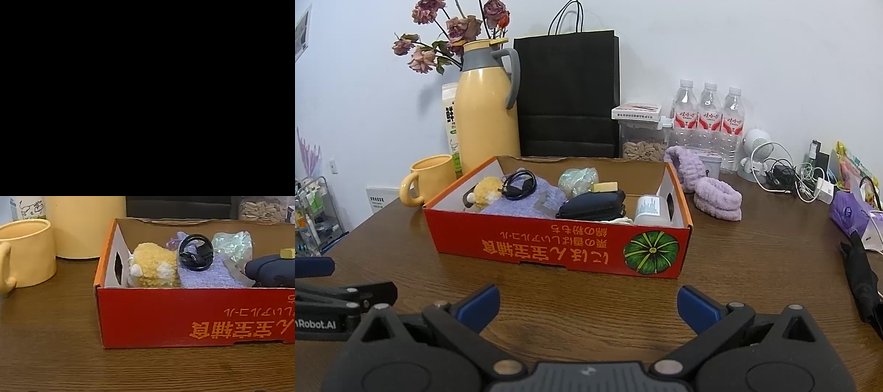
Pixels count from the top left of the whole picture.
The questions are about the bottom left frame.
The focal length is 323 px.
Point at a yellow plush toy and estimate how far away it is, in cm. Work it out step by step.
Pixel: (153, 266)
Edges: (130, 265), (177, 265)
Span in the image = 177 - 130 = 47 px
Actual span ≈ 5.3 cm
Depth = focal length × actual span / span in the image = 323 × 5.3 / 47 = 36.4 cm
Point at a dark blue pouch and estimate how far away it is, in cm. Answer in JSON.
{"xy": [289, 271], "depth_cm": 31.1}
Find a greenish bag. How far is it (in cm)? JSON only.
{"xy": [232, 243], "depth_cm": 43.5}
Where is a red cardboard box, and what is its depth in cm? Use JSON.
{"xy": [239, 324], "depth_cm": 30.4}
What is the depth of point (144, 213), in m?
0.624
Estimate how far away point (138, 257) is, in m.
0.360
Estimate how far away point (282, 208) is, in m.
0.587
